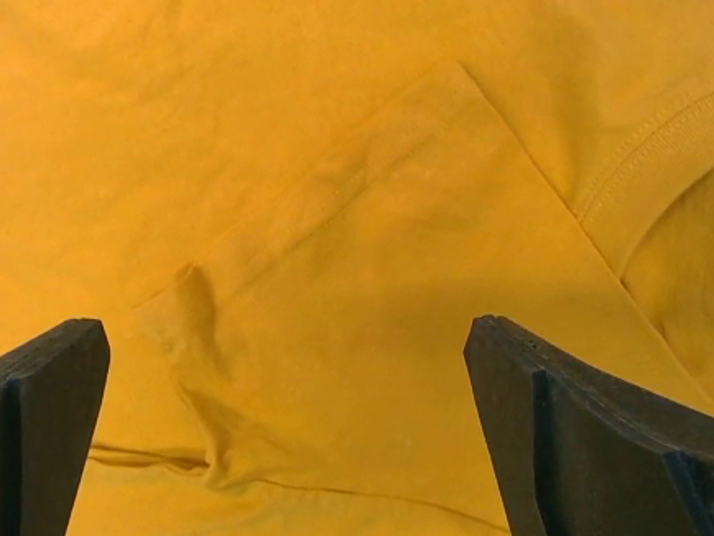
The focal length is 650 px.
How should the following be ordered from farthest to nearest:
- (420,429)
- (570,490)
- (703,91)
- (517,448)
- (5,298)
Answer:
(5,298) > (420,429) > (703,91) > (517,448) > (570,490)

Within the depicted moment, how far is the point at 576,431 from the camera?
9.5 centimetres

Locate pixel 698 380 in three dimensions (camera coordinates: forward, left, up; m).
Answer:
(0.228, -0.116, -0.038)

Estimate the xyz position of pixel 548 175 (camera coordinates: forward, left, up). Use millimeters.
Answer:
(229, -67, 33)

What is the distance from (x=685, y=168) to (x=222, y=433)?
19.7 centimetres

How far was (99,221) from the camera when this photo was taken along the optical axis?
0.876ft

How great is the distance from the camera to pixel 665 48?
0.216 m

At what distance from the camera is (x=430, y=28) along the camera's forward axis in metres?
0.231

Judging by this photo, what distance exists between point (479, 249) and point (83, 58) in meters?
0.180

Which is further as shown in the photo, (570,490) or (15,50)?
(15,50)

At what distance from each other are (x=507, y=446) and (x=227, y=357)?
157 mm

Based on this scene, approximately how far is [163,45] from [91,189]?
6.8 cm

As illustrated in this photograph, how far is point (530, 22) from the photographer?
0.224 metres

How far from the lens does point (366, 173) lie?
0.242 metres

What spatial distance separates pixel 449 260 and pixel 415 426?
0.214 ft

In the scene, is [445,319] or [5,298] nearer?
[445,319]

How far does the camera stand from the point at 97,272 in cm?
27.0

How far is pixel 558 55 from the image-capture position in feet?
0.734

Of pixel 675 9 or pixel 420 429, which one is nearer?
pixel 675 9

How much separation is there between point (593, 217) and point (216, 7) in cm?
16.1

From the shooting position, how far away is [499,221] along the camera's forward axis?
0.234 meters

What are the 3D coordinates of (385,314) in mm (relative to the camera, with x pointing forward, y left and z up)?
(247, -11, -18)

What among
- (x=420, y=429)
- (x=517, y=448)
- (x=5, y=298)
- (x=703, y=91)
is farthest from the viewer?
(x=5, y=298)
